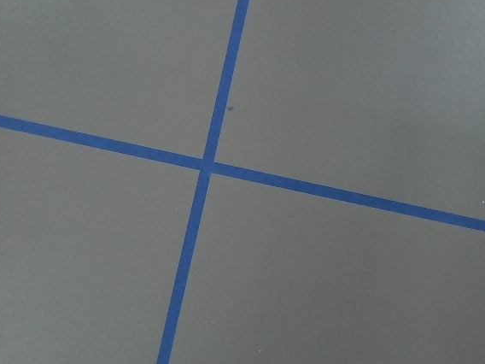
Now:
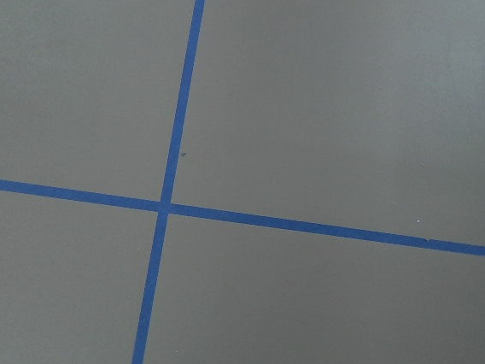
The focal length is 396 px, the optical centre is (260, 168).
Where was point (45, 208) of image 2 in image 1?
[76, 156]
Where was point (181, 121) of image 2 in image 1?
[230, 71]
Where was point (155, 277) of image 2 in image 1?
[193, 241]
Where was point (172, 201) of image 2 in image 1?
[216, 159]
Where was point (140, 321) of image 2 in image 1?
[174, 287]
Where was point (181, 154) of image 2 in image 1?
[228, 107]
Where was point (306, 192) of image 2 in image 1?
[364, 161]
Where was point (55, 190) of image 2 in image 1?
[87, 138]
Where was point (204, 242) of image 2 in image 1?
[248, 207]
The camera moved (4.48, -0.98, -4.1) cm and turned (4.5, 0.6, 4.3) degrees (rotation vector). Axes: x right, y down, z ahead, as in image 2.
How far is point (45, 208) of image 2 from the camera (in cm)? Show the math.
Same point in image 1: (76, 156)
Lens distortion: small
Without the rotation = (76, 156) rotated by (-4.5, -0.6, -4.3) degrees = (71, 201)
Parallax in x = 71 − 45 = 26 px
Pixels from centre = 71 − 260 = -189 px
Depth = (focal length × move right − pixels from centre × move ahead) / parallax = (396 × 4.48 − (-189) × (-4.1)) / 26 = (1774.08 − 774.9) / 26 = 999.18 / 26 = 38.4 cm
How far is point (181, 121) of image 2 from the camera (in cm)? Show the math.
Same point in image 1: (230, 71)
Lens distortion: small
Without the rotation = (230, 71) rotated by (-4.5, -0.6, -4.3) degrees = (220, 106)
Parallax in x = 220 − 181 = 39 px
Pixels from centre = 220 − 260 = -40 px
Depth = (focal length × move right − pixels from centre × move ahead) / parallax = (396 × 4.48 − (-40) × (-4.1)) / 39 = (1774.08 − 164) / 39 = 1610.08 / 39 = 41.3 cm
